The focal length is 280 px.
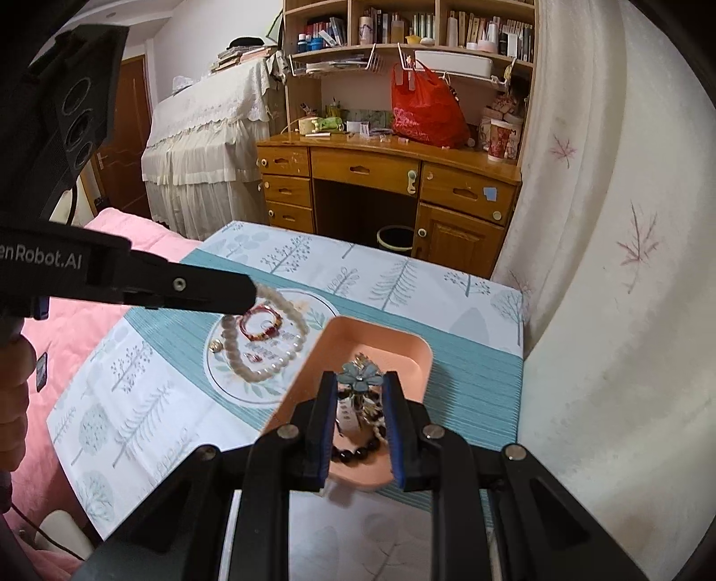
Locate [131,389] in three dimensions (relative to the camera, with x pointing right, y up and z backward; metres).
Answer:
(-0.336, -0.121, -0.286)

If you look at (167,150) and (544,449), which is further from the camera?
(167,150)

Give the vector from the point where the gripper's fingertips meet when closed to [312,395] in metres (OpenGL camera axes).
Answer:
(-0.055, -0.064, -0.169)

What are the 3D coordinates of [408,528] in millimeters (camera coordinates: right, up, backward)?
(47, -211, -195)

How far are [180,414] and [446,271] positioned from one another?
46.8cm

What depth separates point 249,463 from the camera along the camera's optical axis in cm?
6.1

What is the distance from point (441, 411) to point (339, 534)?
0.571ft

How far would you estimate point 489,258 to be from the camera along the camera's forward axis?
0.936 metres

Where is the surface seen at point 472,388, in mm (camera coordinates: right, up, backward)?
(139, -98, -305)

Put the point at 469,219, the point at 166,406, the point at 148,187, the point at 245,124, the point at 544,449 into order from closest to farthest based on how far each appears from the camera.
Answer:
1. the point at 544,449
2. the point at 166,406
3. the point at 469,219
4. the point at 245,124
5. the point at 148,187

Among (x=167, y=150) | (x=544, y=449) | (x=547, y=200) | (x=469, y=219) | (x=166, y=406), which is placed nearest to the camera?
(x=544, y=449)

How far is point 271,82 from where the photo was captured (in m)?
1.007

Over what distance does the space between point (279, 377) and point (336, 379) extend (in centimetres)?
23.1

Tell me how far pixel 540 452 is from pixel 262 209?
63.37 inches

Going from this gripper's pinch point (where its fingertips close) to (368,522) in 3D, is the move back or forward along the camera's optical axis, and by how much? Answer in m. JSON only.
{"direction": "forward", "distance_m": 0.073}

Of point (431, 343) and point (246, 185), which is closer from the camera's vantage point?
point (431, 343)

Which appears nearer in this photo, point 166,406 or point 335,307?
point 166,406

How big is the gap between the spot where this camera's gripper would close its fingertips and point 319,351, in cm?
18.4

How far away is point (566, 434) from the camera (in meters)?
0.177

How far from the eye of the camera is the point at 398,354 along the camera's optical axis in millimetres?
340

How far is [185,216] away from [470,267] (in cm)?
180.5

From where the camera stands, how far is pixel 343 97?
1234 millimetres

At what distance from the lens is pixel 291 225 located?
136.2 centimetres

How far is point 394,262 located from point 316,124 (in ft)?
3.282

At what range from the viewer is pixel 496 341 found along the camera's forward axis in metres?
0.354

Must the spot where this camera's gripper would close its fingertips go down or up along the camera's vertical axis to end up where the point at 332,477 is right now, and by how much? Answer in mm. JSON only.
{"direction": "down", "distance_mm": 114}

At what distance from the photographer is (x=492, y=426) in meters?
0.268
